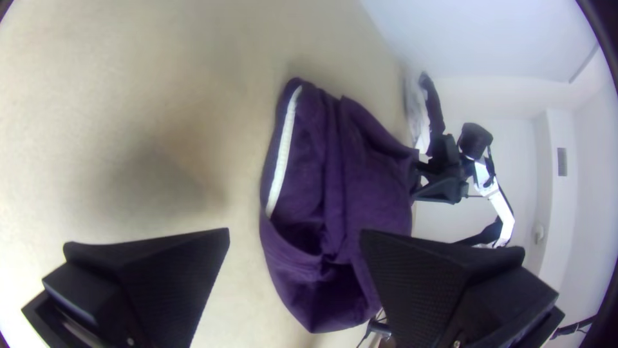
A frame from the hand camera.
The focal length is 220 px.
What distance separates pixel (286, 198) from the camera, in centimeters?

Somewhere near 16.2 cm.

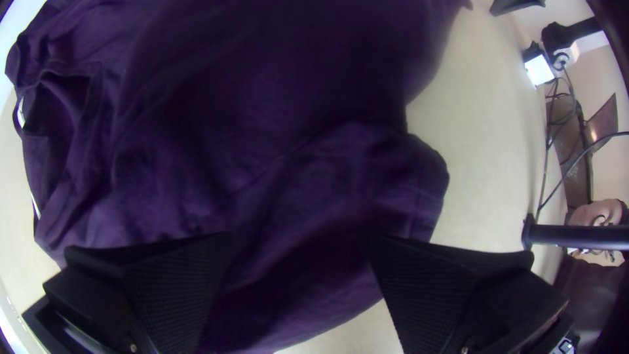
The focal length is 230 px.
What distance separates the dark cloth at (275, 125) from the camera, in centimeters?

Somewhere near 10.7 cm.

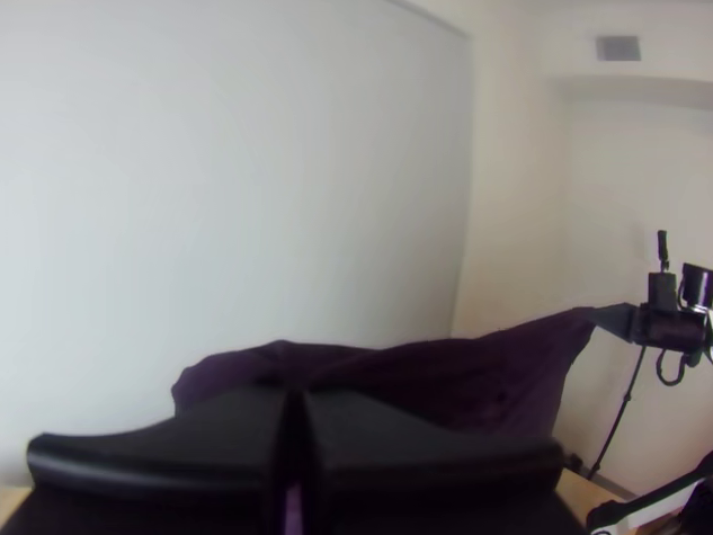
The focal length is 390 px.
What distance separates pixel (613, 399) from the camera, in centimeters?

Somewhere near 158.0 cm.

